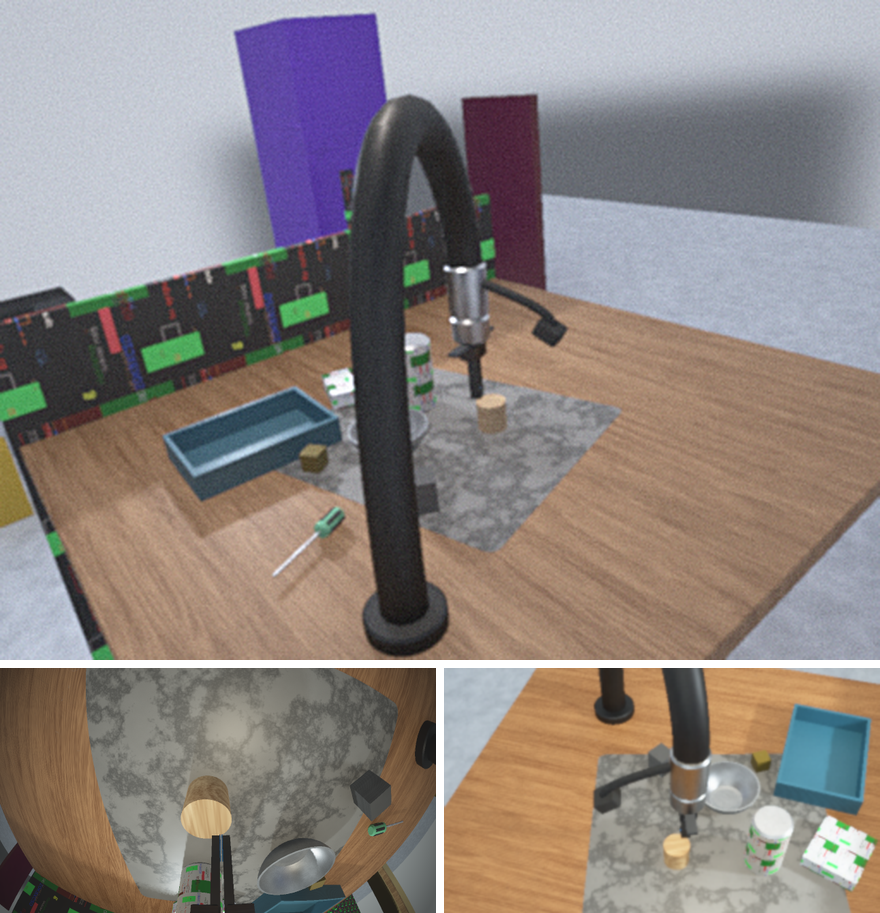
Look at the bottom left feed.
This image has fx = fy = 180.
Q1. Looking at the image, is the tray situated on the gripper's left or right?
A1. Right.

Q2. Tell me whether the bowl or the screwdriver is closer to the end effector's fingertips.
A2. The bowl.

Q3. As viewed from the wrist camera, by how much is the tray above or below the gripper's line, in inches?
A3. Down 8.2 inches.

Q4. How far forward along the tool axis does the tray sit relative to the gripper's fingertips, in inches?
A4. Approx. 0.9 inches.

